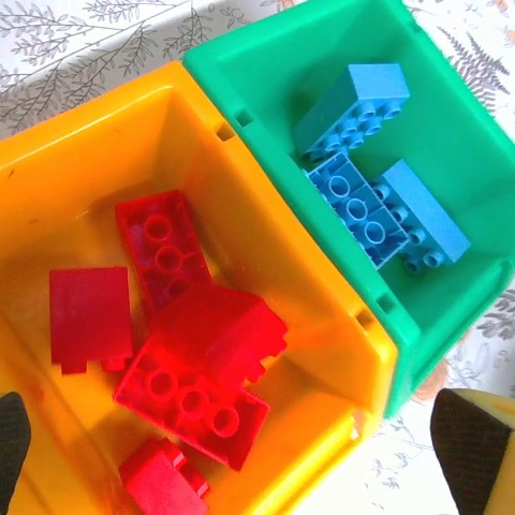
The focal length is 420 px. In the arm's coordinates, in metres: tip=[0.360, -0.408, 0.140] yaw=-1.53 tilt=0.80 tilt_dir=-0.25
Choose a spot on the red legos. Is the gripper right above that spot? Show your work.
Red legos: pixel (195, 354)
Going straight down, the gripper lands at: (166, 400)
Offset right in the image ≈ 0.011 m
Offset up in the image ≈ 0.020 m
Image right, in the arm's axes = (cos(yaw), sin(yaw)) = (cos(-1.53), sin(-1.53)) = (0.041, -0.999)
Image up, in the arm's axes = (-sin(yaw), cos(yaw)) = (0.999, 0.041)
Move = offset right * image right + offset up * image up = 0.011 * (0.041, -0.999) + 0.020 * (0.999, 0.041) = (0.020, -0.010) m
Target = tip + move = (0.360, -0.408) + (0.020, -0.010) = (0.380, -0.418) m
Length of the move = sqrt(0.020^2 + (-0.010)^2) = 0.022 m
Lined up (within 0.02 m)? 0.022 >= 0.02, so no
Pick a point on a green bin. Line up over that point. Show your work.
Green bin: pixel (474, 172)
Going straight down, the gripper lands at: (166, 400)
Offset right in the image ≈ 0.150 m
Offset up in the image ≈ 0.109 m
Image right, in the arm's axes = (cos(yaw), sin(yaw)) = (cos(-1.53), sin(-1.53)) = (0.041, -0.999)
Image up, in the arm's axes = (-sin(yaw), cos(yaw)) = (0.999, 0.041)
Move = offset right * image right + offset up * image up = 0.150 * (0.041, -0.999) + 0.109 * (0.999, 0.041) = (0.115, -0.145) m
Target = tip + move = (0.360, -0.408) + (0.115, -0.145) = (0.475, -0.553) m
Length of the move = sqrt(0.115^2 + (-0.145)^2) = 0.185 m
Already lined up (within 0.02 m)? 0.185 >= 0.02, so no
